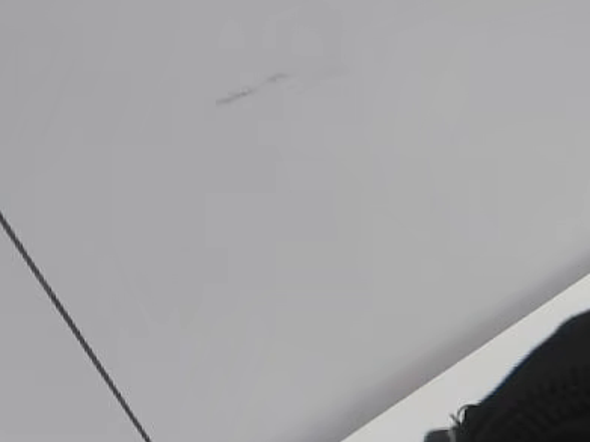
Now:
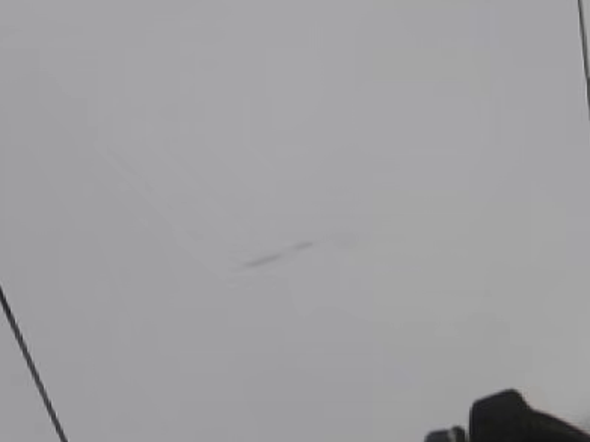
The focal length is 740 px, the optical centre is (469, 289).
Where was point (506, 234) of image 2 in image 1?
[498, 53]
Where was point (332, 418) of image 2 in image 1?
[331, 262]
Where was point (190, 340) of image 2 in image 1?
[169, 187]
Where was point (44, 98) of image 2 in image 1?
out of view
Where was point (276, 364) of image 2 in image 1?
[265, 209]
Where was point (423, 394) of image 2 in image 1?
[423, 233]
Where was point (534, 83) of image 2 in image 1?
out of view
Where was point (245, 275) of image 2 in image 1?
[217, 113]
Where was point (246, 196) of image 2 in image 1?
[205, 23]
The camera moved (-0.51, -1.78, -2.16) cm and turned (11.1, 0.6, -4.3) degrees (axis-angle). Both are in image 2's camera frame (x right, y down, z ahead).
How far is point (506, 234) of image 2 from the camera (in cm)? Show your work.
Match in image 1: (498, 53)
Lens distortion: small
Without the rotation = (498, 53) rotated by (-11.1, -0.6, 4.3) degrees = (501, 206)
Parallax in y = 206 - 234 = -28 px
Pixels from centre = 206 - 289 = -83 px
Depth = (focal length * move down - pixels from centre * move ahead) / parallax = (740 * (-1.78) - (-83) * (-2.16)) / (-28) = (-1317.2 - 179.28) / (-28) = -1496.48 / (-28) = 53.4 cm
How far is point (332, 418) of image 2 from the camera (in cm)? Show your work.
Match in image 1: (331, 262)
Lens distortion: small
Without the rotation = (331, 262) rotated by (-11.1, -0.6, 4.3) degrees = (318, 396)
Parallax in y = 396 - 418 = -22 px
Pixels from centre = 396 - 289 = 107 px
Depth = (focal length * move down - pixels from centre * move ahead) / parallax = (740 * (-1.78) - 107 * (-2.16)) / (-22) = (-1317.2 - (-231.12)) / (-22) = -1086.08 / (-22) = 49.4 cm
